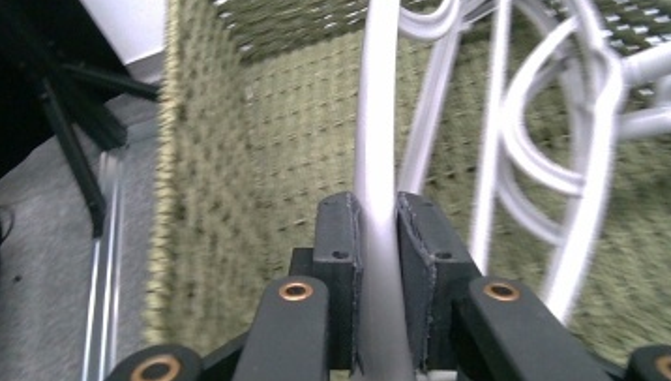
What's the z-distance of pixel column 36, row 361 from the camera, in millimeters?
About 879 mm from the camera.
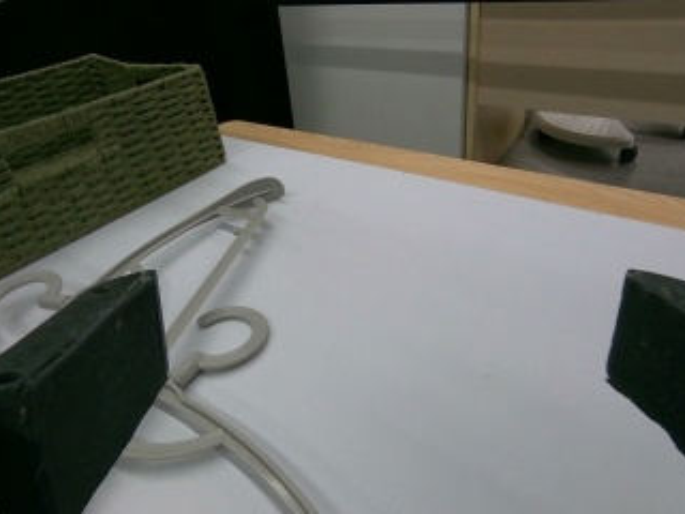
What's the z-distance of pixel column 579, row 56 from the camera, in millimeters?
About 1257 mm from the camera.
